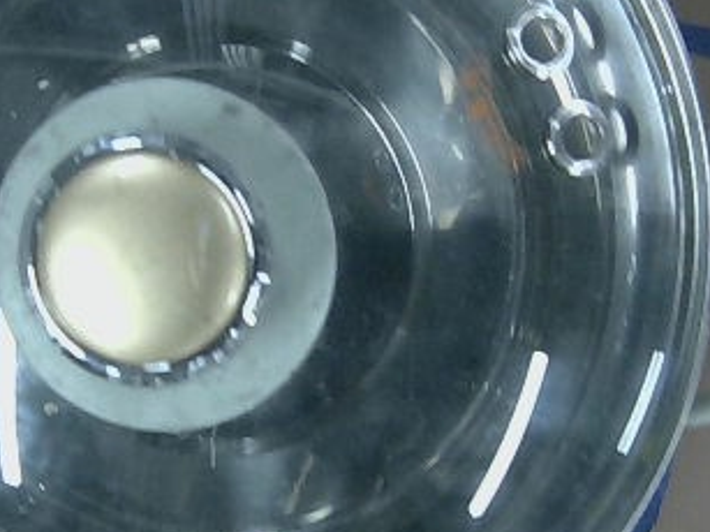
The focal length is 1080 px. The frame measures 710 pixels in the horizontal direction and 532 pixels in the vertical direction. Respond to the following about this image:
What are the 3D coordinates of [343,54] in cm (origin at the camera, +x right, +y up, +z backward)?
(-0.4, 6.3, -32.8)

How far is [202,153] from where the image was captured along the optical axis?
197 mm

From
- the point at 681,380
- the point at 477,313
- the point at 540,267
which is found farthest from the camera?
the point at 477,313

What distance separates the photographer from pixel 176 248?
0.187 metres

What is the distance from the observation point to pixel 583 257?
27.6 cm

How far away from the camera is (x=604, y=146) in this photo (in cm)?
26.3

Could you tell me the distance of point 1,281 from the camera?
0.676 feet

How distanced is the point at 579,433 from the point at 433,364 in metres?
0.069

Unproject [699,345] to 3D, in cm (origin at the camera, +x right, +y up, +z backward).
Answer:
(7.9, -1.9, -25.3)

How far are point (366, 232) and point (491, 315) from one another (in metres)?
0.050

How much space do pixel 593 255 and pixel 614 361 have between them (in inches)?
1.09

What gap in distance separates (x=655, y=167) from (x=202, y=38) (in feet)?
0.475

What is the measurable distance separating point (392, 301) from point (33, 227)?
0.165 metres

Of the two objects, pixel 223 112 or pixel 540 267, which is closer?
pixel 223 112

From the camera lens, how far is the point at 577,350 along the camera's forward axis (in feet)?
0.898

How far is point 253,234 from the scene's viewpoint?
0.629 feet

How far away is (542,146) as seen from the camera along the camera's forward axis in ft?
0.936

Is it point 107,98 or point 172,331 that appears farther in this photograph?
point 107,98

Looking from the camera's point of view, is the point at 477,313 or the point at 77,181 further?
the point at 477,313

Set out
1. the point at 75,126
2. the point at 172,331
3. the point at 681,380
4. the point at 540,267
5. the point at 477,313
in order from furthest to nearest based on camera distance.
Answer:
the point at 477,313 > the point at 540,267 > the point at 681,380 > the point at 75,126 > the point at 172,331

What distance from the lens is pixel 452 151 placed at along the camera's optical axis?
0.322 metres

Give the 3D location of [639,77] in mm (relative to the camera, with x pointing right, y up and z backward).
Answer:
(65, 43, -253)

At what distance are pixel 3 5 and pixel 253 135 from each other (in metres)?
0.123
